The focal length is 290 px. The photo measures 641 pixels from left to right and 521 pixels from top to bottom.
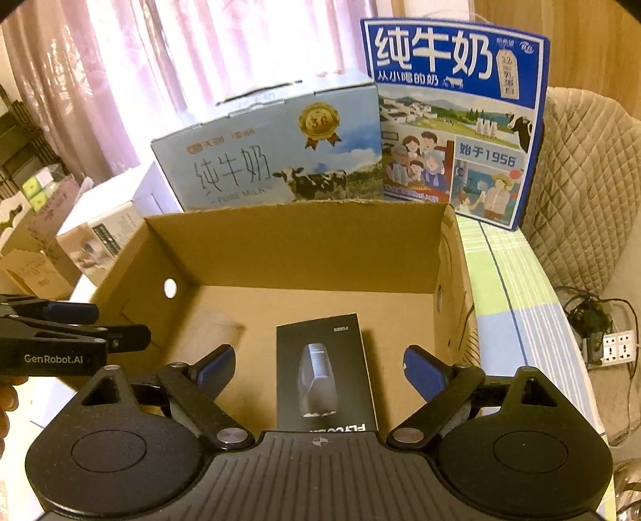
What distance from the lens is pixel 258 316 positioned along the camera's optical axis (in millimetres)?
343

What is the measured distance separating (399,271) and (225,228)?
0.603 feet

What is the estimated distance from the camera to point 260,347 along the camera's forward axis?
31.6cm

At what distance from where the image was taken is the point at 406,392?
259 millimetres

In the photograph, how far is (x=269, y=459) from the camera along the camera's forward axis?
0.163ft

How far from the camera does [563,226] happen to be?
0.422 meters

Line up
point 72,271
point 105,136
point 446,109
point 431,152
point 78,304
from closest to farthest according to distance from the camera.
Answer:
point 78,304 < point 446,109 < point 431,152 < point 72,271 < point 105,136

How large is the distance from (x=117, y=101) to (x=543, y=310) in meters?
1.624

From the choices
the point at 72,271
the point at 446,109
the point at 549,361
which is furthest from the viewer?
the point at 72,271

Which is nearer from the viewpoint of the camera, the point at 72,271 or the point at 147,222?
the point at 147,222

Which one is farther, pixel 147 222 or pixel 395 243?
pixel 147 222

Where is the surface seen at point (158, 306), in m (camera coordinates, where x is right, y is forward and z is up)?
(-0.199, 0.330, -0.036)

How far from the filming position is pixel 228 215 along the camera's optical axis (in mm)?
279

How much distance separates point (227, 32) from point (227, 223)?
3.569 ft

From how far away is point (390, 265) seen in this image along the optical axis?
0.298 meters

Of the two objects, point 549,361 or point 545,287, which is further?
point 545,287

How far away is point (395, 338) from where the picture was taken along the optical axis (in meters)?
0.298

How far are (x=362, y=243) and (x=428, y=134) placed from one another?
0.188m

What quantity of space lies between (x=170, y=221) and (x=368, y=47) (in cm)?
31.5

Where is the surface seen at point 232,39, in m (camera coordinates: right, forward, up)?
(-0.344, 0.864, 0.933)

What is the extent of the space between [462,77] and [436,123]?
7.3cm

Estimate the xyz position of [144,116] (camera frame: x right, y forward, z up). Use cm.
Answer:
(-80.8, 105.6, 74.0)

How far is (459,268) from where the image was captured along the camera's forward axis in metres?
0.190
